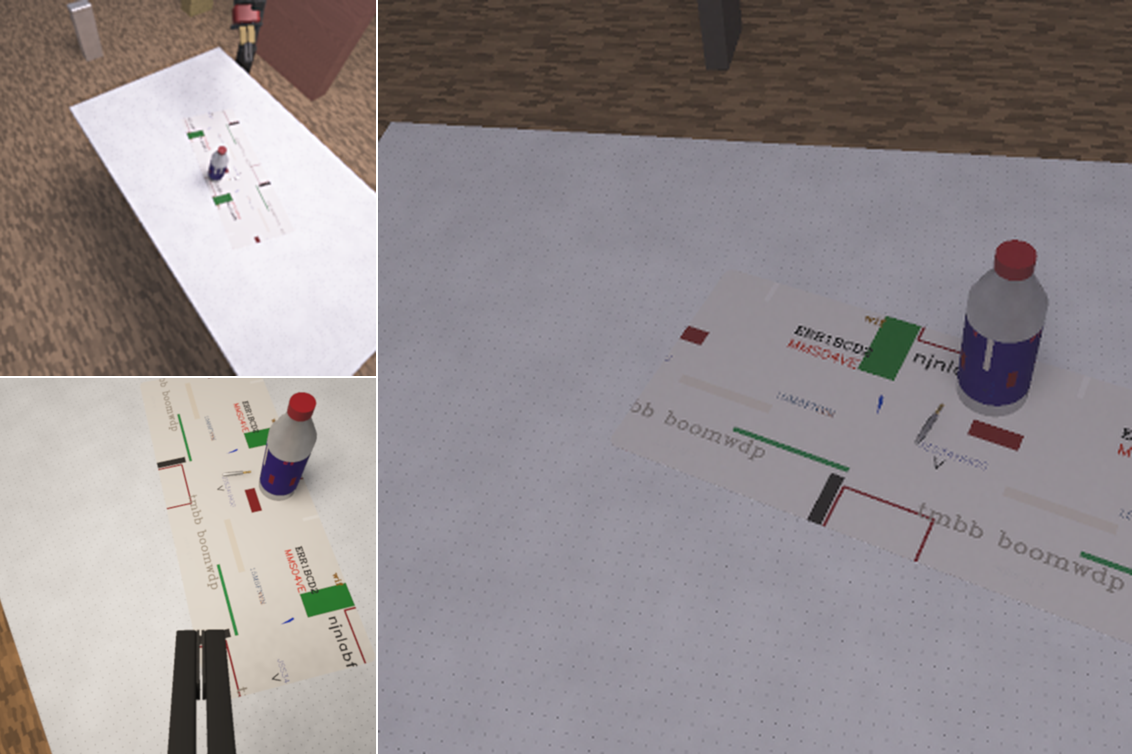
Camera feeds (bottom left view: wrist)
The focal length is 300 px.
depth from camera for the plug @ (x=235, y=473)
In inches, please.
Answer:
19.0 in.
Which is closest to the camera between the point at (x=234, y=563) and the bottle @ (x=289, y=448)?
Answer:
The bottle @ (x=289, y=448).
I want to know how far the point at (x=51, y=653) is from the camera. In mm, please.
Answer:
425 mm.
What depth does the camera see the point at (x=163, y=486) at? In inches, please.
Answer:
19.5 in.
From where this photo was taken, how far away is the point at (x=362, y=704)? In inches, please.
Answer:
14.3 in.
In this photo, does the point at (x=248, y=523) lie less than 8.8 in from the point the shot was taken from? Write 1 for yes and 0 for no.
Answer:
0
